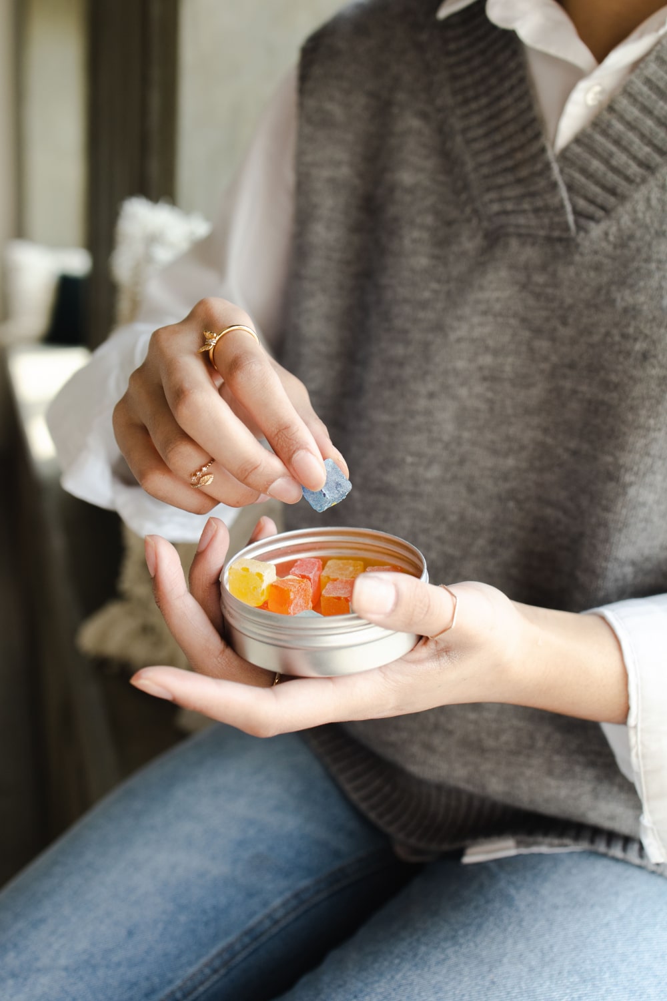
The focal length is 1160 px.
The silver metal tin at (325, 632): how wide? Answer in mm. 74 millimeters
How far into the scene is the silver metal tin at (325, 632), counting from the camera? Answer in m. 0.401 meters
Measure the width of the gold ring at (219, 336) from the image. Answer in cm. 1.7 centimeters
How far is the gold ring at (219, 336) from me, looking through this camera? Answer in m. 0.479 meters
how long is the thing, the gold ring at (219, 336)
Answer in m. 0.025 meters
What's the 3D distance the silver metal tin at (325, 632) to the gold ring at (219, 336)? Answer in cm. 14.4 centimeters
